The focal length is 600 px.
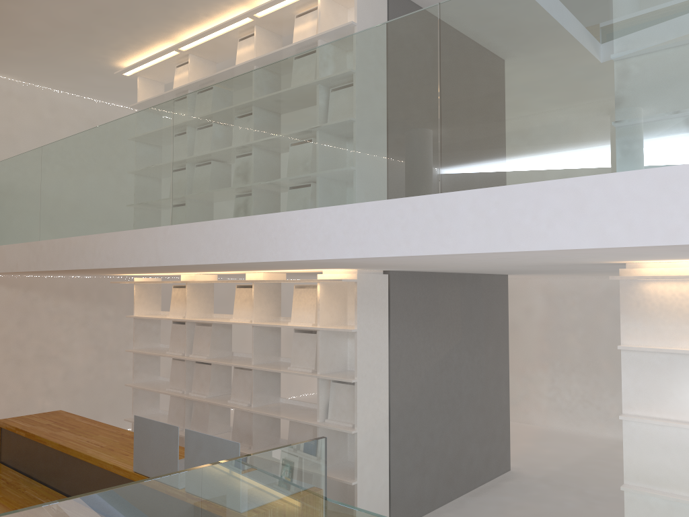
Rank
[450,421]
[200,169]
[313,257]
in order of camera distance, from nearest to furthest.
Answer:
[313,257], [200,169], [450,421]

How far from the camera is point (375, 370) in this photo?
408 centimetres

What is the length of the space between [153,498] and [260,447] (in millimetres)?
2694

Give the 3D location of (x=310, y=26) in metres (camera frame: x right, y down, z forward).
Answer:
(-0.25, -1.72, 4.44)

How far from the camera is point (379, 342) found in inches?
162

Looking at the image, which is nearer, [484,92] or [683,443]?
[484,92]

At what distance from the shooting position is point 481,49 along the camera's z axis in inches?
86.4

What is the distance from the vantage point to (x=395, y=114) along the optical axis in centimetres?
244

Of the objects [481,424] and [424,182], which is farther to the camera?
[481,424]

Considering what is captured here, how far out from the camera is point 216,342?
16.8 ft

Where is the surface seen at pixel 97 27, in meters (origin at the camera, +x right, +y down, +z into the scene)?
(-2.07, -1.94, 5.01)

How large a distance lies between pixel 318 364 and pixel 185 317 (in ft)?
5.63

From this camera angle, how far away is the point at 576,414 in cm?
707

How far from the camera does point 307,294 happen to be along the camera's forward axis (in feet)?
14.3

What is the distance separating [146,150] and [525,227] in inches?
101

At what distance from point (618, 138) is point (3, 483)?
4.64 m

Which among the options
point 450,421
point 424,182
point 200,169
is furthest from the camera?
point 450,421

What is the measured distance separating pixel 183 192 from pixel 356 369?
5.18 feet

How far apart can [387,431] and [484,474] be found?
1.53 metres

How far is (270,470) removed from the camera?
243 cm

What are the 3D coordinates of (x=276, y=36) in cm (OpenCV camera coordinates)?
(-56, -184, 496)

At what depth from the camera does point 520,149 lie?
2.08 metres

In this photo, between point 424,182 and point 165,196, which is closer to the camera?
point 424,182
